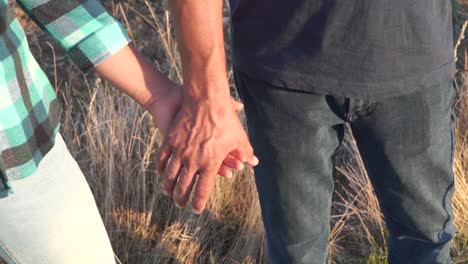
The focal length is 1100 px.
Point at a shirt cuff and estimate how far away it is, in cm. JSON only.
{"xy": [99, 46], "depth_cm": 178.4}
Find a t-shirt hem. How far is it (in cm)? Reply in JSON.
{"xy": [347, 86], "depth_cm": 189.9}
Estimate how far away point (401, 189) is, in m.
2.040
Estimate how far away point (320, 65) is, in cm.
189.7
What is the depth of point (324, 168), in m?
2.085
